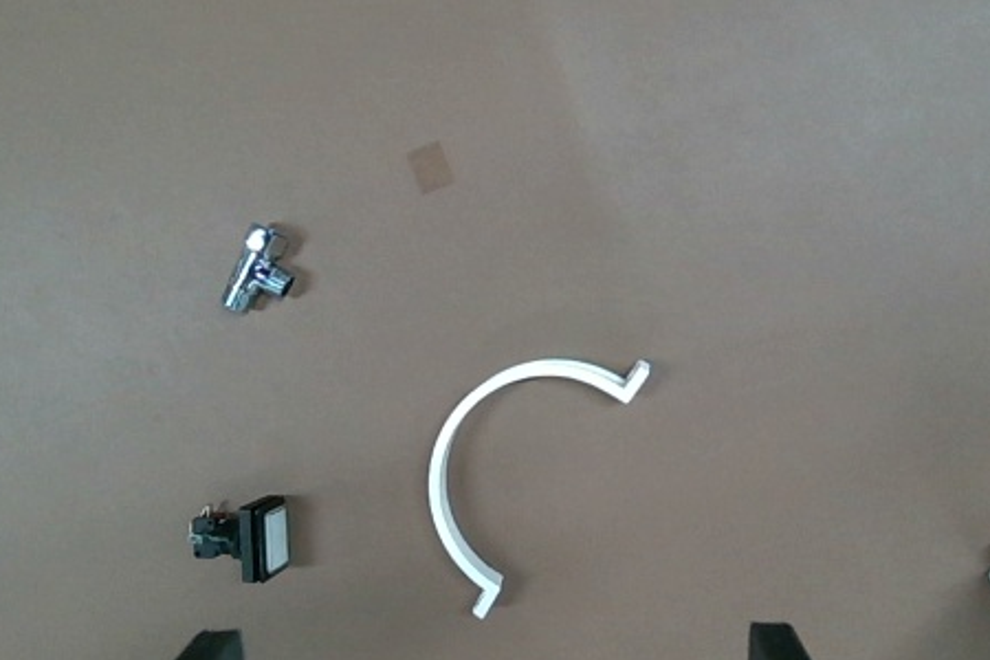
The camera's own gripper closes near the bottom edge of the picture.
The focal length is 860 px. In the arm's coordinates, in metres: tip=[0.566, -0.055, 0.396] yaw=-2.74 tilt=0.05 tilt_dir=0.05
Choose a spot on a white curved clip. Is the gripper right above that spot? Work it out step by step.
White curved clip: at (595, 377)
Going straight down, the gripper lands at: (567, 375)
Error right in the image ≈ 0.017 m
Error up in the image ≈ -0.001 m
Image right, in the arm's axes = (cos(yaw), sin(yaw)) = (cos(-2.74), sin(-2.74)) = (-0.920, -0.391)
Image up, in the arm's axes = (-sin(yaw), cos(yaw)) = (0.391, -0.920)
Move = error right × image right + error up × image up = 0.017 × (-0.920, -0.391) + (-0.001) × (0.391, -0.920) = (-0.016, -0.006) m
New position = tip + move = (0.566, -0.055) + (-0.016, -0.006) = (0.550, -0.061) m
Distance to move = √((-0.016)² + (-0.006)²) = 0.017 m
Lined up (within 0.02 m)? 0.017 < 0.02, so yes
